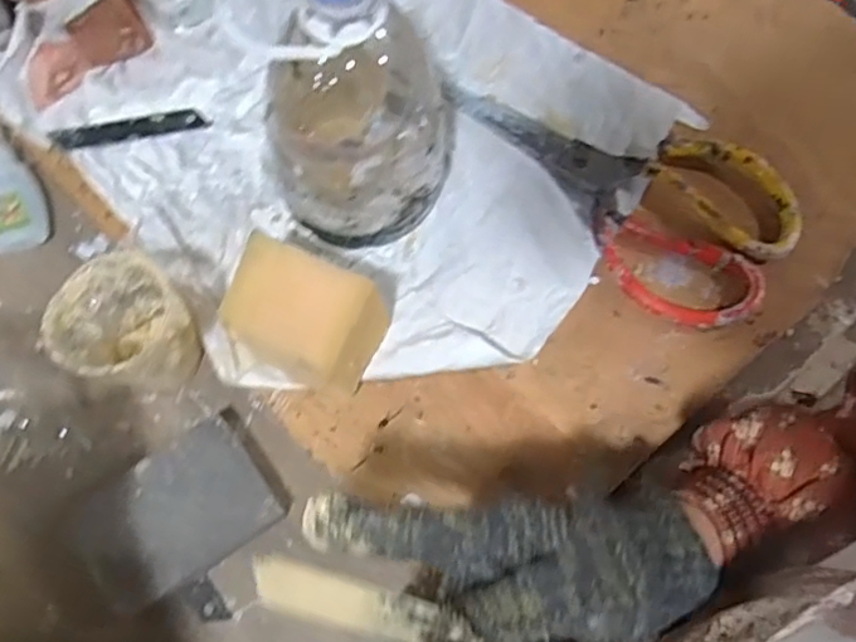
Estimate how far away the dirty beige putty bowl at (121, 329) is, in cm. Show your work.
Endpoints: (38, 333), (198, 333)
True size ≈ 8.9 cm
Size in the image = 198 − 38 = 160 px
Focal length ≈ 710 px
Distance from the camera = focal length × true size ÷ size in the image = 710 × 8.9 ÷ 160 = 39.5 cm
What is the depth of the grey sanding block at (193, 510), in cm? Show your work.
Endpoints: (88, 577), (265, 461)
True size ≈ 11.7 cm
Size in the image = √((265 − 88)² + (577 − 461)²) = 212 px
Distance from the camera = focal length × true size ÷ size in the image = 710 × 11.7 ÷ 212 = 39.2 cm
